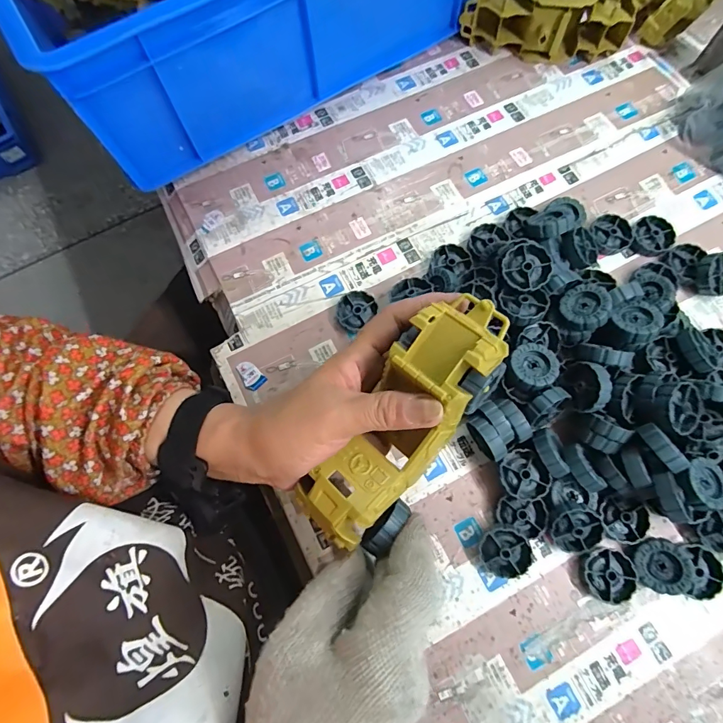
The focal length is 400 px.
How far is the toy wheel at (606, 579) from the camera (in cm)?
31.4
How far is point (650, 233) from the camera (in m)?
0.385
